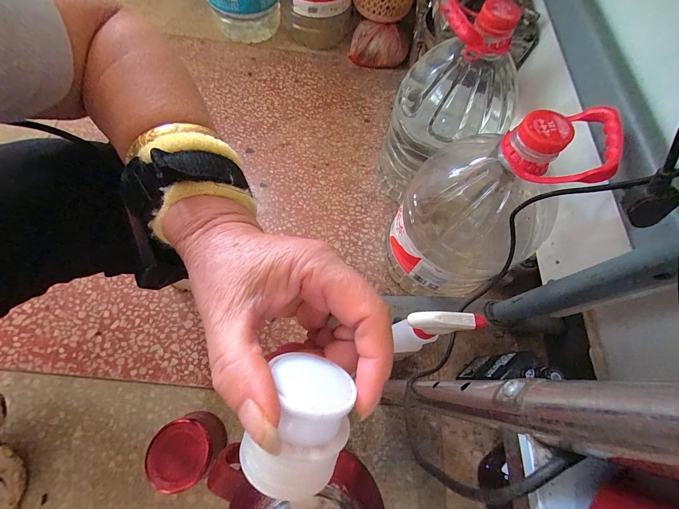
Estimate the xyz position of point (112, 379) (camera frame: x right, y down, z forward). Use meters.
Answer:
(-0.430, 0.237, 0.550)

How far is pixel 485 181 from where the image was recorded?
398mm

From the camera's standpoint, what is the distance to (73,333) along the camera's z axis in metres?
0.576

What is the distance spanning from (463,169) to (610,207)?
204 millimetres

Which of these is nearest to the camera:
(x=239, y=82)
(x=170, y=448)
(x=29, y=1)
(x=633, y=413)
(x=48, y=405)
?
(x=633, y=413)

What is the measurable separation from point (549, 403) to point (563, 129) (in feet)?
1.073

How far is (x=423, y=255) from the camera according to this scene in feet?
1.638

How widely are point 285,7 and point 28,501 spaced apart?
125.9 cm

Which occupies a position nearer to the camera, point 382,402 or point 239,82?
point 382,402

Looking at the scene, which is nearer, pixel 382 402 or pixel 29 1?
pixel 29 1

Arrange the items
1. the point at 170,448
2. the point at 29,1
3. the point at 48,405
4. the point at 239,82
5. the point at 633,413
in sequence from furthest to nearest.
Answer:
the point at 239,82
the point at 48,405
the point at 170,448
the point at 29,1
the point at 633,413

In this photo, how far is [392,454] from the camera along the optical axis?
54.3 cm

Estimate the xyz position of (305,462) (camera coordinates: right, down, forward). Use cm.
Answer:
(-1.2, 7.5, 10.4)

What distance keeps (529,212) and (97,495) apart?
0.803 meters

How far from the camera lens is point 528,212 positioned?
381 mm

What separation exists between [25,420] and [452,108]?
107.2 cm

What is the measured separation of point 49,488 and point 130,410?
149 mm

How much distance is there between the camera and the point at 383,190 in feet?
2.549

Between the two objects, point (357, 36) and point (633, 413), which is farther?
point (357, 36)

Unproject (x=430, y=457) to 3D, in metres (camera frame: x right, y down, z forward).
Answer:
(0.170, 0.380, 0.544)

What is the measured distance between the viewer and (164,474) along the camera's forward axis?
0.441m

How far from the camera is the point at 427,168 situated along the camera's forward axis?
51.1 centimetres

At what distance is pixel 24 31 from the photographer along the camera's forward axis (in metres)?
0.146
